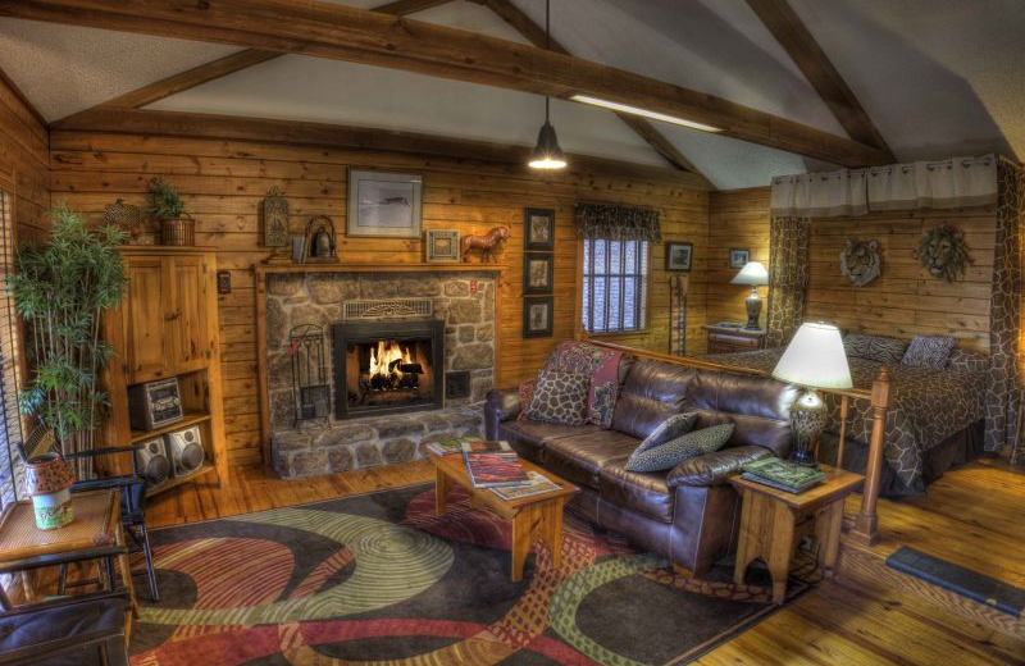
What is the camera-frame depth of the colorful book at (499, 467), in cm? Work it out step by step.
Edges: (464, 464), (523, 464)
Physical size across the view ≈ 31.3 cm
Size in the image = 523 - 464 = 59 px
Focal length ≈ 610 px
Distance from the camera = focal length × physical size / size in the image = 610 × 31.3 / 59 = 323.6 cm
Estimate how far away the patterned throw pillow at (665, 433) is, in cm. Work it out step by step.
Edges: (633, 451), (697, 420)
Physical size across the view ≈ 38.4 cm
Size in the image = √((697 - 633)² + (451 - 420)²) = 71 px
Distance from the camera = focal length × physical size / size in the image = 610 × 38.4 / 71 = 329.9 cm
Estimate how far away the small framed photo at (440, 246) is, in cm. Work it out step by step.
Edges: (424, 246), (460, 246)
Physical size across the view ≈ 30.5 cm
Size in the image = 460 - 424 = 36 px
Distance from the camera = focal length × physical size / size in the image = 610 × 30.5 / 36 = 516.8 cm
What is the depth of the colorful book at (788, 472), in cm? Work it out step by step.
Edges: (744, 464), (820, 483)
Physical size across the view ≈ 36.8 cm
Size in the image = √((820 - 744)² + (483 - 464)²) = 78 px
Distance from the camera = focal length × physical size / size in the image = 610 × 36.8 / 78 = 287.8 cm
